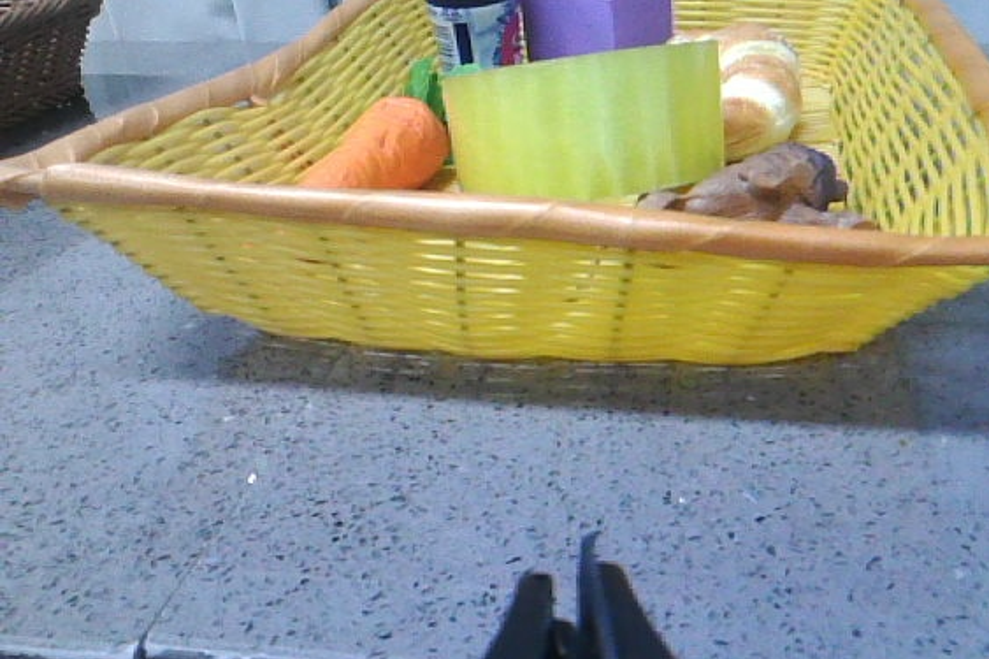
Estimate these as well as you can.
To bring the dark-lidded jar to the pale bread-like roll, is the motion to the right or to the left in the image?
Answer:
Right
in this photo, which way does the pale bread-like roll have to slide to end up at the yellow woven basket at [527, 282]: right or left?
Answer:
Left
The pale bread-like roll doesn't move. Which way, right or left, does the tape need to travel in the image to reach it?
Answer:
Right
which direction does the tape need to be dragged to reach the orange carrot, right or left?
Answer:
Left
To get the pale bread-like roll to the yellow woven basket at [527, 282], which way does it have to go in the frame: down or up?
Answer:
Down
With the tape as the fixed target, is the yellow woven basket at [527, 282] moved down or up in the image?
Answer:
Up
